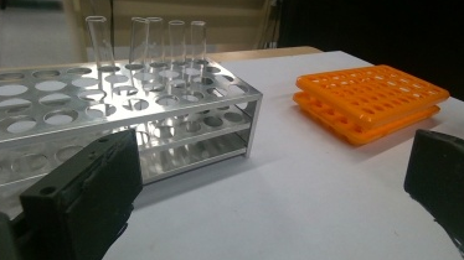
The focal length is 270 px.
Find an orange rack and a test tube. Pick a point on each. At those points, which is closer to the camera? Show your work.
Orange rack: pixel (367, 100), depth ≈ 34.7 cm
Test tube: pixel (97, 25), depth ≈ 21.3 cm
Comparison: 21.3 < 34.7
Closer: test tube
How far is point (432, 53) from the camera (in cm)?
107.4
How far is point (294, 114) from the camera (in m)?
0.39
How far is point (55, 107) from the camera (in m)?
0.18
